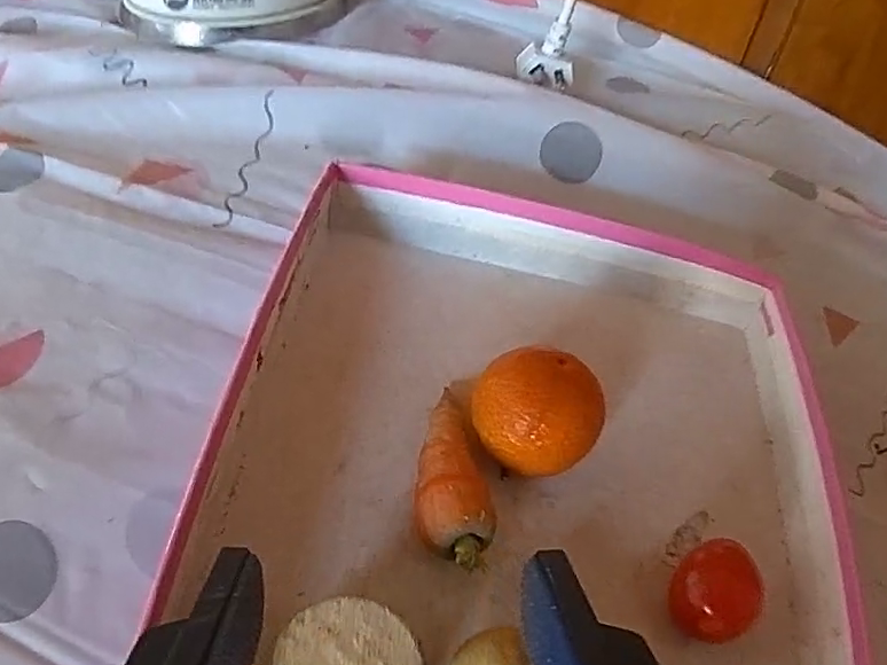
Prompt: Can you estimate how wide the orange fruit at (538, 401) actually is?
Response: About 0.038 meters

